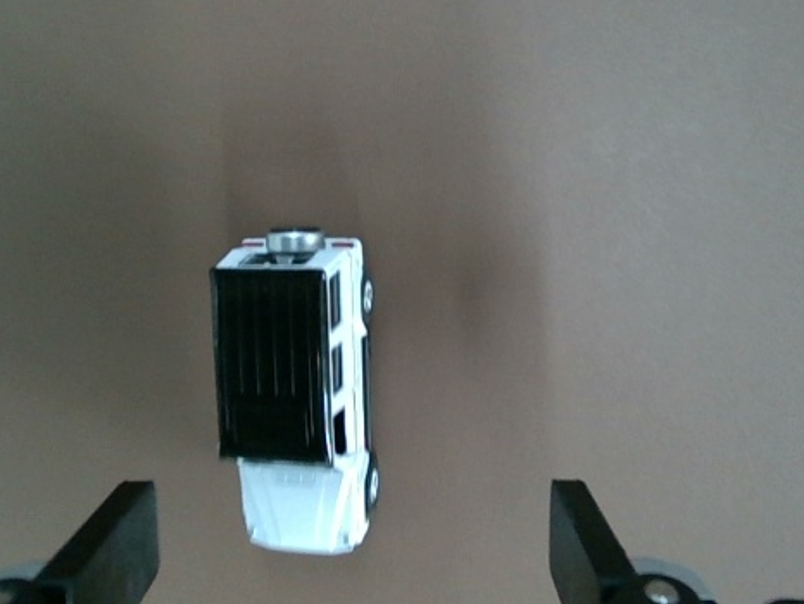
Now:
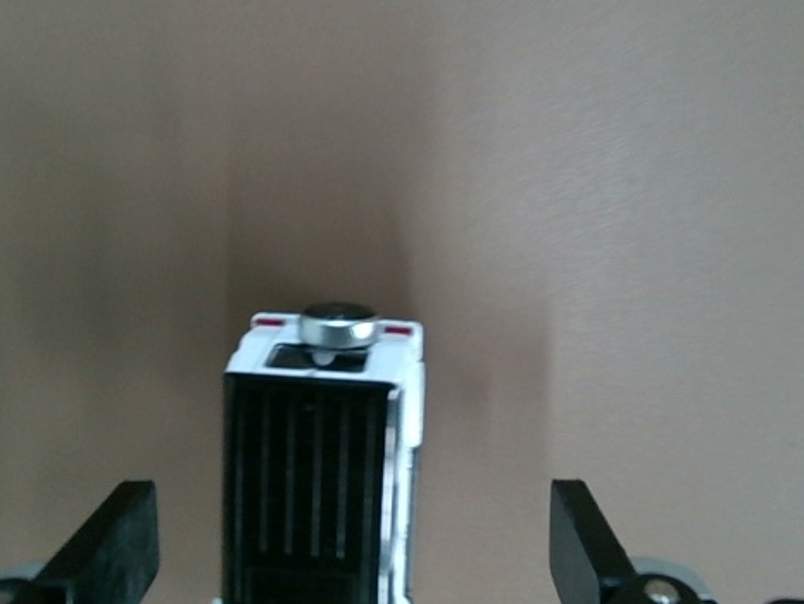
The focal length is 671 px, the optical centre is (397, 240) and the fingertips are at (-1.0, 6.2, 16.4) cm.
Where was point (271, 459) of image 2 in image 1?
[244, 326]
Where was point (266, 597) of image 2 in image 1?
[246, 426]
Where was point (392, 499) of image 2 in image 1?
[335, 358]
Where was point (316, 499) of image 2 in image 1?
[275, 353]
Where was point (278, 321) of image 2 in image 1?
[261, 243]
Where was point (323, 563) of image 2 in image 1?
[282, 400]
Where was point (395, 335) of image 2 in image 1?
[340, 247]
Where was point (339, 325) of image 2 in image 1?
[294, 236]
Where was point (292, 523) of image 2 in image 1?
[260, 371]
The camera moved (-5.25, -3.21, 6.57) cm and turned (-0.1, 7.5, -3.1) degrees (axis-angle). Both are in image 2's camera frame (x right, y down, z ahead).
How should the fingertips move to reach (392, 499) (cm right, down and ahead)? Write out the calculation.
Match in image 1: (335, 358)
Lens distortion: small
Corrected for the turn = (335, 358) rotated by (0.1, -7.5, 3.1) degrees = (238, 353)
Shift in x = 238 - 392 = -154 px
Pixels from centre = 238 - 397 = -159 px
Depth = (focal length * move right - pixels from centre * move ahead) / shift = (671 * (-5.25) - (-159) * 6.57) / (-154) = (-3522.75 - (-1044.63)) / (-154) = -2478.12 / (-154) = 16.1 cm
Right of the camera = (x - centre x) * depth / focal length = (392 - 397) * 16.1 / 671 = -0.1 cm
Down from the camera = (y - centre y) * depth / focal length = (499 - 240) * 16.1 / 671 = 6.2 cm
From the fingertips = (right, down, depth) - fingertips = (-0.1, 6.2, 16.1) - (-1.0, 6.2, 16.4) = (0.9, 0.0, -0.3) cm
If I closed now, would that point be between the fingertips? yes
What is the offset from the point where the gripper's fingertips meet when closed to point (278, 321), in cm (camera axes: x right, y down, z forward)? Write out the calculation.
Match in image 1: (261, 243)
Lens distortion: small
Corrected for the turn = (261, 243) rotated by (0.1, -7.5, 3.1) degrees = (167, 232)
Shift in x = 167 - 278 = -111 px
Pixels from centre = 167 - 397 = -230 px
Depth = (focal length * move right - pixels from centre * move ahead) / shift = (671 * (-5.25) - (-230) * 6.57) / (-111) = (-3522.75 - (-1511.1)) / (-111) = -2011.65 / (-111) = 18.1 cm
Right of the camera = (x - centre x) * depth / focal length = (278 - 397) * 18.1 / 671 = -3.2 cm
Down from the camera = (y - centre y) * depth / focal length = (321 - 240) * 18.1 / 671 = 2.2 cm
From the fingertips = (right, down, depth) - fingertips = (-3.2, 2.2, 18.1) - (-1.0, 6.2, 16.4) = (-2.2, -4.0, 1.7) cm
If I closed now, would that point be between the fingertips? no
